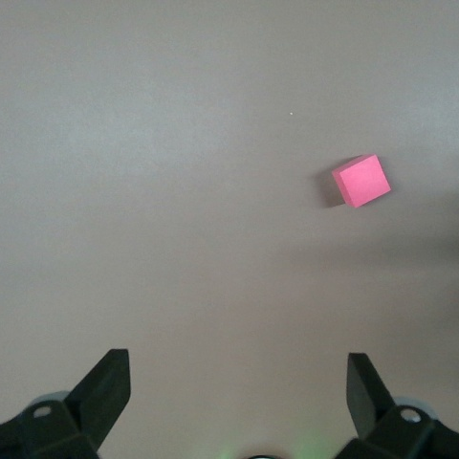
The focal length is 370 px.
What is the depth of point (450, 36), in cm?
56.1
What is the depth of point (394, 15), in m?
0.56
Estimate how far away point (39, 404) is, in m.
0.11
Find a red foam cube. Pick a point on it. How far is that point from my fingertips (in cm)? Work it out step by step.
Where the fingertips would meet: pixel (238, 373), depth ≈ 16.4 cm
Red foam cube: pixel (361, 182), depth ≈ 54.6 cm
Forward = object depth − fingertip depth = 54.6 − 16.4 = 38.2 cm
Right of the fingertips ≈ 15.7 cm
Down from the fingertips ≈ -13.8 cm
Total distance = √(forward² + right² + down²) = √(38.2² + 15.7² + (-13.8)²) = 43.5 cm
